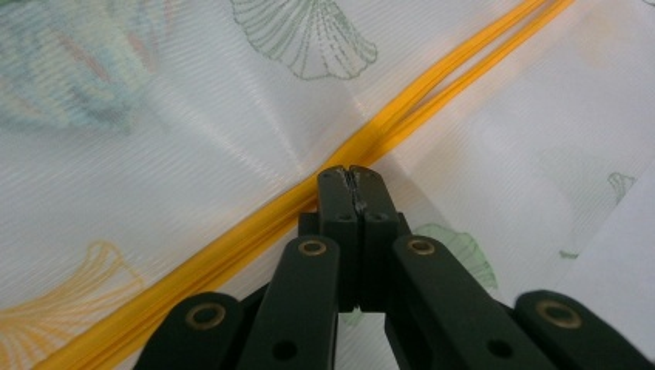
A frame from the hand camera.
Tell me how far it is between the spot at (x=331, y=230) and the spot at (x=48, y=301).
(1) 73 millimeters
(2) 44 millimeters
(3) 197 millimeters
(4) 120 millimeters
1
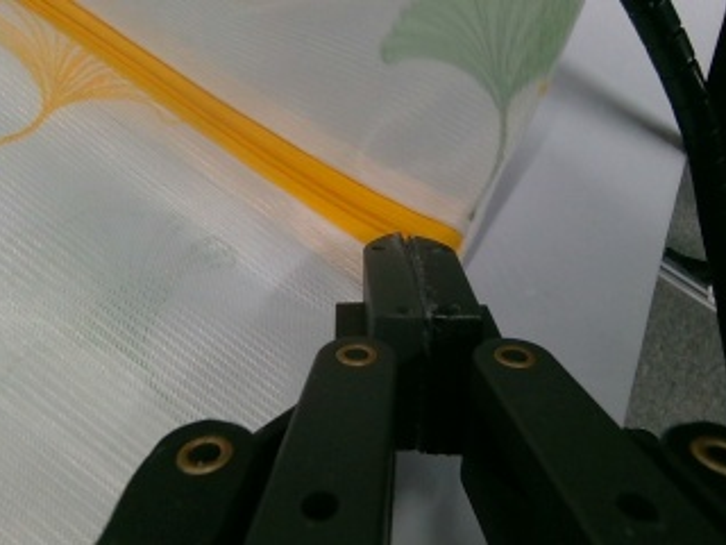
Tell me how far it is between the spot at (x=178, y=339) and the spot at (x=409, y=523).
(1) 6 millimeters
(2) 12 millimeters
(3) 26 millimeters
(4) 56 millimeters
4
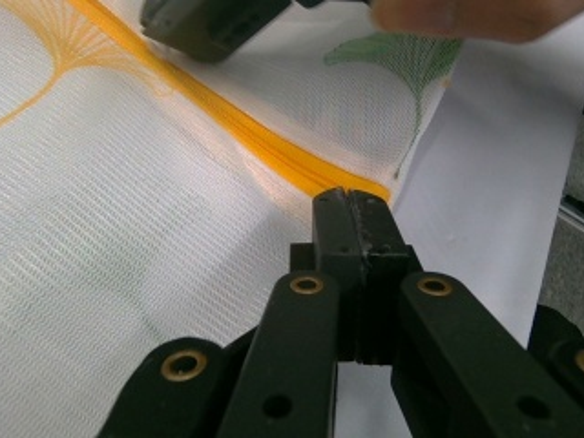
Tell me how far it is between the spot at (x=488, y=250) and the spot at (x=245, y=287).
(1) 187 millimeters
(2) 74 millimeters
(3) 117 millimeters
2
